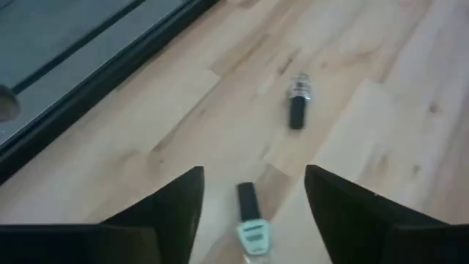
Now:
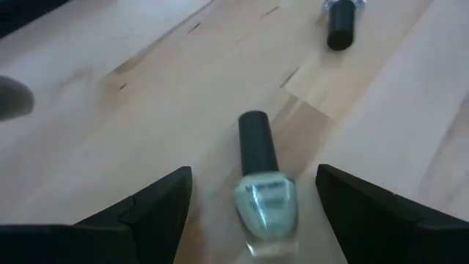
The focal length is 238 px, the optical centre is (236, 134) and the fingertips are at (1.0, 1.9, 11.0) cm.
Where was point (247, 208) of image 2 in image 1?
[243, 239]
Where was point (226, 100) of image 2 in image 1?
[227, 169]
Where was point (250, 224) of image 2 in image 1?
[247, 249]
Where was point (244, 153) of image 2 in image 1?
[241, 208]
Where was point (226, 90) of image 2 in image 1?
[226, 161]
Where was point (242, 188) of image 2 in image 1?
[240, 228]
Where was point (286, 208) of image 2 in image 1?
[264, 239]
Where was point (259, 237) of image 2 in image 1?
[251, 254]
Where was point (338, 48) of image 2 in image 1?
[296, 128]
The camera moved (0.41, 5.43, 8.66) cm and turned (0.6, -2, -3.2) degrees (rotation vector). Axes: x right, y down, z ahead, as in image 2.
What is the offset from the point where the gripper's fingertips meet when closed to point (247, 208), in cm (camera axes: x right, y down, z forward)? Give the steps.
Match in image 1: (243, 239)
Lens distortion: small
Corrected for the turn = (243, 239) rotated by (-0.6, 2, 3.2) degrees = (245, 243)
Disparity in y = 243 − 208 = 35 px
Pixels from centre = 243 − 134 = 109 px
Depth = (focal length × move down − pixels from centre × move ahead) / disparity = (238 × 5.43 − 109 × 8.66) / 35 = (1292.34 − 943.94) / 35 = 348.4 / 35 = 10.0 cm
Right of the camera = (x − centre x) × depth / focal length = (247 − 236) × 10.0 / 238 = 0.5 cm
Down from the camera = (y − centre y) × depth / focal length = (208 − 134) × 10.0 / 238 = 3.1 cm
From the fingertips = (right, down, depth) − fingertips = (0.5, 3.1, 10.0) − (1.0, 1.9, 11.0) = (-0.5, 1.2, -1.0) cm
Between the fingers? yes
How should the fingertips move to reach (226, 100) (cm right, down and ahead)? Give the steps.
Match in image 1: (227, 169)
Lens distortion: small
Corrected for the turn = (227, 169) rotated by (-0.6, 2, 3.2) degrees = (233, 171)
Disparity in y = 171 − 100 = 71 px
Pixels from centre = 171 − 134 = 37 px
Depth = (focal length × move down − pixels from centre × move ahead) / disparity = (238 × 5.43 − 37 × 8.66) / 71 = (1292.34 − 320.42) / 71 = 971.92 / 71 = 13.7 cm
Right of the camera = (x − centre x) × depth / focal length = (226 − 236) × 13.7 / 238 = -0.6 cm
Down from the camera = (y − centre y) × depth / focal length = (100 − 134) × 13.7 / 238 = -2.0 cm
From the fingertips = (right, down, depth) − fingertips = (-0.6, -2.0, 13.7) − (1.0, 1.9, 11.0) = (-1.6, -3.9, 2.7) cm
Between the fingers? no
